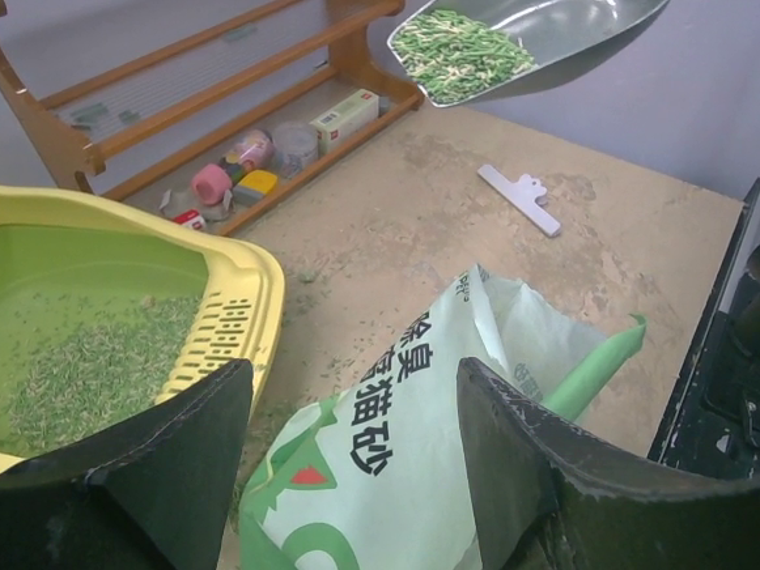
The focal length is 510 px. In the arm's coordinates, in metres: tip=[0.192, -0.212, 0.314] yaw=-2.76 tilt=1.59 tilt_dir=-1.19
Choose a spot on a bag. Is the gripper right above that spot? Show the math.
Bag: at (356, 502)
Going straight down, the gripper lands at: (370, 529)
Gap right in the picture ≈ -0.007 m
Gap up in the picture ≈ 0.014 m
Picture right, in the arm's axes = (cos(yaw), sin(yaw)) = (cos(-2.76), sin(-2.76)) = (-0.928, -0.372)
Picture up, in the arm's axes = (-sin(yaw), cos(yaw)) = (0.372, -0.928)
Move = gap right × picture right + gap up × picture up = -0.007 × (-0.928, -0.372) + 0.014 × (0.372, -0.928) = (0.012, -0.010) m
New position = tip + move = (0.192, -0.212) + (0.012, -0.010) = (0.204, -0.222) m
Distance to move = √(0.012² + (-0.010)²) = 0.016 m
Lined up (within 0.02 m)? 0.016 < 0.02, so yes
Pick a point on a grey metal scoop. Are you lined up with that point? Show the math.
Grey metal scoop: at (574, 15)
Going straight down, the gripper lands at: (370, 529)
Gap right in the picture ≈ 0.110 m
Gap up in the picture ≈ 0.195 m
Picture right, in the arm's axes = (cos(yaw), sin(yaw)) = (cos(-2.76), sin(-2.76)) = (-0.928, -0.372)
Picture up, in the arm's axes = (-sin(yaw), cos(yaw)) = (0.372, -0.928)
Move = gap right × picture right + gap up × picture up = 0.110 × (-0.928, -0.372) + 0.195 × (0.372, -0.928) = (-0.030, -0.222) m
New position = tip + move = (0.192, -0.212) + (-0.030, -0.222) = (0.162, -0.434) m
Distance to move = √((-0.030)² + (-0.222)²) = 0.224 m
Lined up (within 0.02 m)? 0.224 ≥ 0.02, so no
